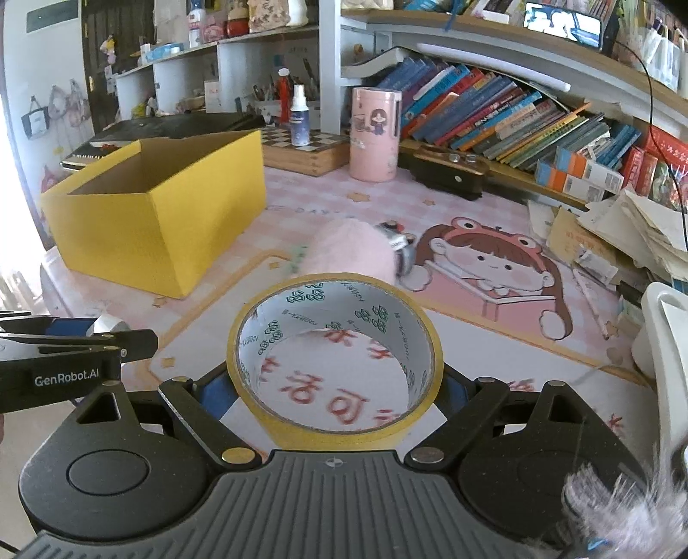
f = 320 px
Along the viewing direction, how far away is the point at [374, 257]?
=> roughly 25 cm
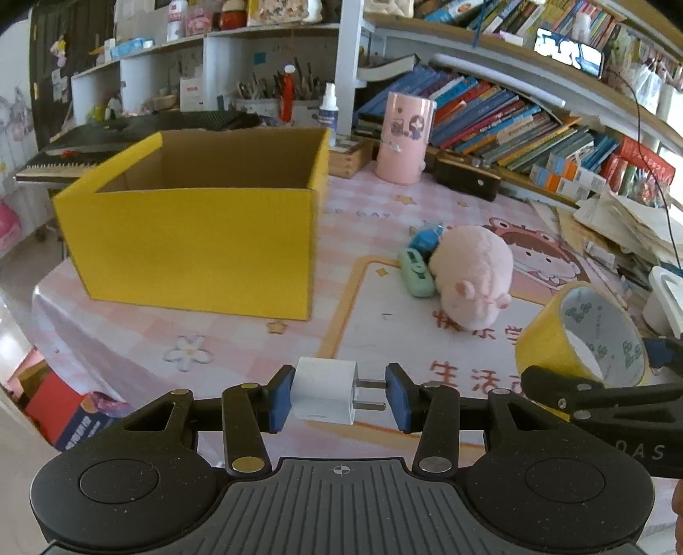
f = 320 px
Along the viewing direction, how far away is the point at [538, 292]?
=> roughly 34 cm
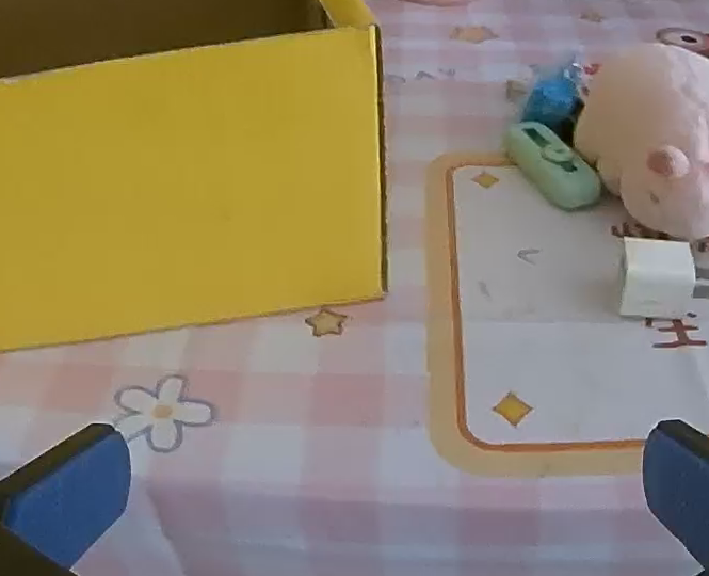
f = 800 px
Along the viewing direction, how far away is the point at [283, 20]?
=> roughly 45 cm
